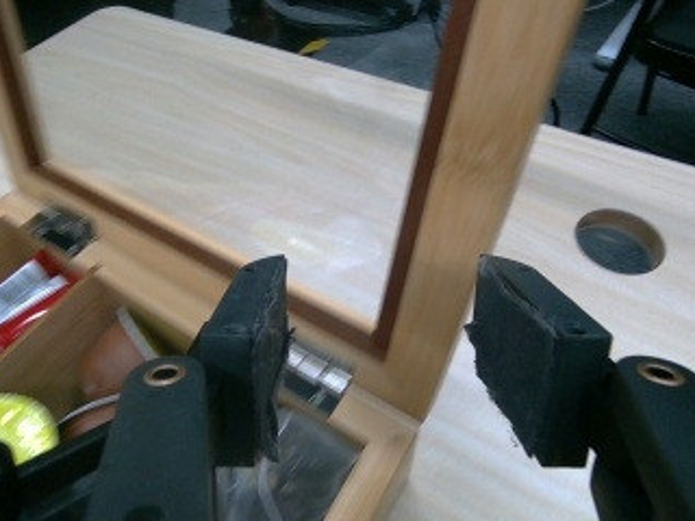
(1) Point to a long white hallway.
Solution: I don't see any long white hallway in this image.
(2) Is the spot at pixel 316,96 nearer to the camera than the upright lid seen at 457,185, or the other way round?
Solution: Weighing the upright lid seen at 457,185 against the spot at pixel 316,96 for camera distance, the nearer is the upright lid seen at 457,185.
(3) From where this photo was taken, how far away is the spot at pixel 678,129 (cm)? Roughly is fine.
Solution: The distance between the lens and the spot at pixel 678,129 is 124 centimeters.
